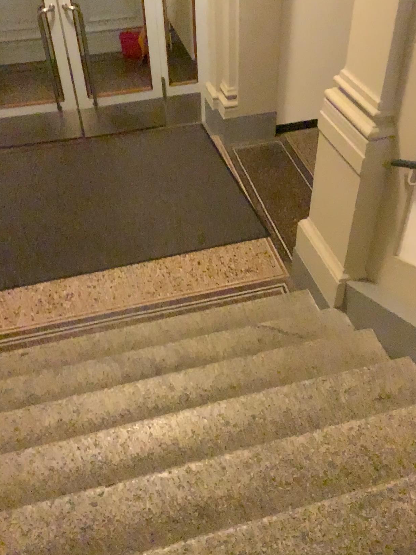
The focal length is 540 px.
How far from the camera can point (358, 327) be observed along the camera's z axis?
2.98m

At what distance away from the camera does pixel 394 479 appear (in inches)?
74.4

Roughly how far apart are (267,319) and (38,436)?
1.43m

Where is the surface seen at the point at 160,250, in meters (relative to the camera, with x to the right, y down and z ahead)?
(-0.36, -0.20, 4.10)

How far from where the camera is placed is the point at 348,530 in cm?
171

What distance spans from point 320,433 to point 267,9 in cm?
385

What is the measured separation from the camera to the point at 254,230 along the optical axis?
4.23m

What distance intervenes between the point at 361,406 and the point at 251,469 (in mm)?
606

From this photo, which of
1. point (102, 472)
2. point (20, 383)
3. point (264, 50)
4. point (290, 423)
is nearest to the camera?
point (102, 472)

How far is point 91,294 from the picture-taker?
3790 mm

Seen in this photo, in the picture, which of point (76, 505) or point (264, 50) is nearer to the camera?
point (76, 505)

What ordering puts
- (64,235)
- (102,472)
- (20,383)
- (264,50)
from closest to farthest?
(102,472) < (20,383) < (64,235) < (264,50)

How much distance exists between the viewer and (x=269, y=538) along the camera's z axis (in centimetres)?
168

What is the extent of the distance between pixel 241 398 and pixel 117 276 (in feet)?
5.70

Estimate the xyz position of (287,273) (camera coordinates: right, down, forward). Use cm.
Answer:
(56, -3, 381)

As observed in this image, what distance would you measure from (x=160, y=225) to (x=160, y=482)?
2616mm

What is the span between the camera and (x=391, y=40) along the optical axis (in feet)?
7.40

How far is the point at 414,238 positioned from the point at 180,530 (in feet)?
5.49

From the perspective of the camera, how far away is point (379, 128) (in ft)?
8.30

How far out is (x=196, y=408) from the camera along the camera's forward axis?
2.46m

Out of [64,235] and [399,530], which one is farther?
[64,235]

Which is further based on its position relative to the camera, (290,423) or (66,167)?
(66,167)

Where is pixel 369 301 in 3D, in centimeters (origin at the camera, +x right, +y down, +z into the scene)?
(84, 13, 283)
